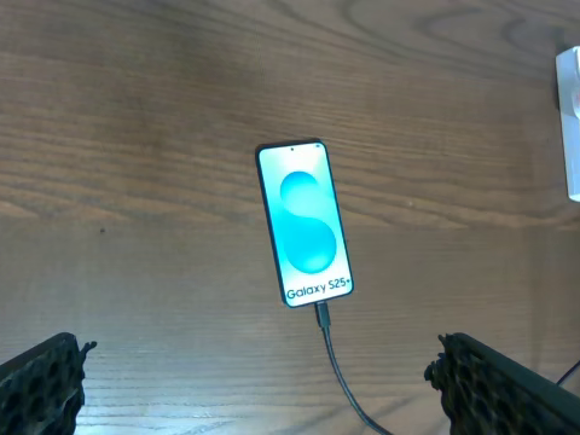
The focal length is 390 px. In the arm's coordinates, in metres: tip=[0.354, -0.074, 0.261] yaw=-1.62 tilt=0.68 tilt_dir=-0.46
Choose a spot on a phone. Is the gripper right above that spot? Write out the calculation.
Phone: pixel (294, 162)
Spot straight below the gripper: (162, 299)
Error right in the picture ≈ 0.121 m
Error up in the picture ≈ 0.134 m
Picture right, in the arm's axes = (cos(yaw), sin(yaw)) = (cos(-1.62), sin(-1.62)) = (-0.049, -0.999)
Picture up, in the arm's axes = (-sin(yaw), cos(yaw)) = (0.999, -0.049)
Move = error right * picture right + error up * picture up = 0.121 * (-0.049, -0.999) + 0.134 * (0.999, -0.049) = (0.128, -0.127) m
Goal = tip + move = (0.354, -0.074) + (0.128, -0.127) = (0.482, -0.201) m
Length of the move = sqrt(0.128^2 + (-0.127)^2) = 0.180 m
Lined up (within 0.02 m)? 0.180 >= 0.02, so no
